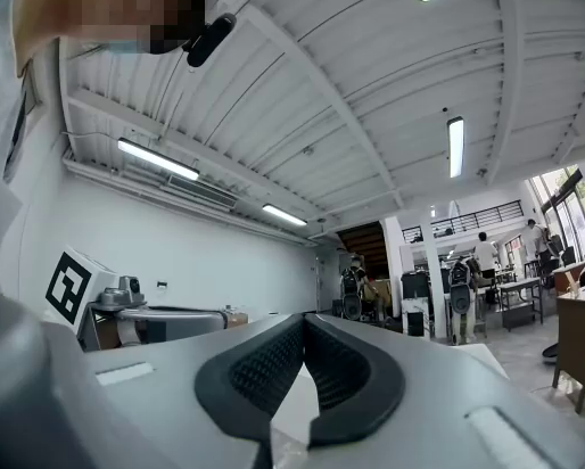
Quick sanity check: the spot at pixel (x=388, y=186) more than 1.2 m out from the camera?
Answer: yes
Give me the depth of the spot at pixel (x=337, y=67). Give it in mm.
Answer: 1110 mm
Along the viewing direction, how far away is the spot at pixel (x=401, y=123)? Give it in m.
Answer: 1.579 m
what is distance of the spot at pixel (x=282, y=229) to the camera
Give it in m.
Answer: 4.819 m
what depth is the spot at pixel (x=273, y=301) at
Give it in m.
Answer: 4.260 m
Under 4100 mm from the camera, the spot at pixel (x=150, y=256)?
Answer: yes
